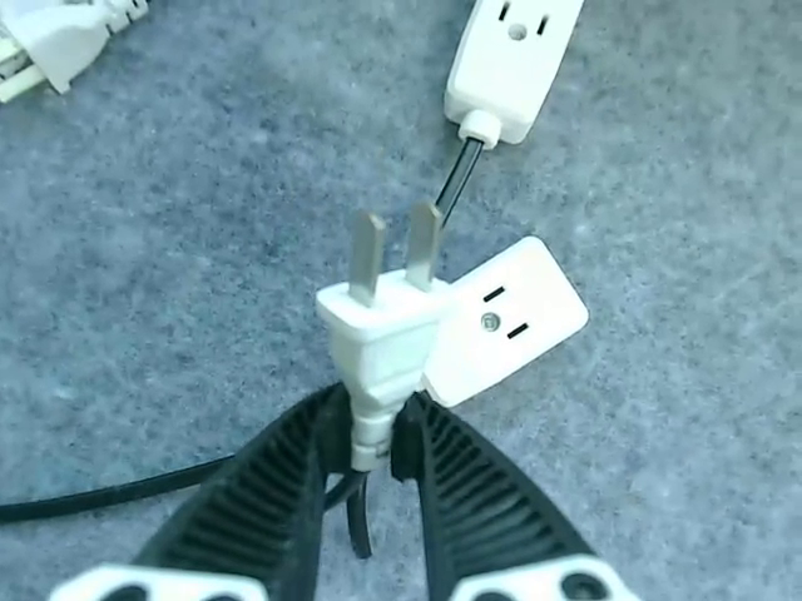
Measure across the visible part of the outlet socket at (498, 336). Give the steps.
Actual span ≈ 2.9 cm
Edges: (461, 279), (519, 368)
Span in pixels = sqrt((519 - 461)^2 + (368 - 279)^2) = 106 px
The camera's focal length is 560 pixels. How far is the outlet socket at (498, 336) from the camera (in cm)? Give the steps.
Depth = focal length * actual span / span in pixels = 560 * 2.9 / 106 = 15.3 cm
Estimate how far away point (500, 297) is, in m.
0.153
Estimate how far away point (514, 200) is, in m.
0.175
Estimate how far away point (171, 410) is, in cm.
16.3
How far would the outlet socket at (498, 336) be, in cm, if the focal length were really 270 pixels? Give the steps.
Depth = focal length * actual span / span in pixels = 270 * 2.9 / 106 = 7.4 cm
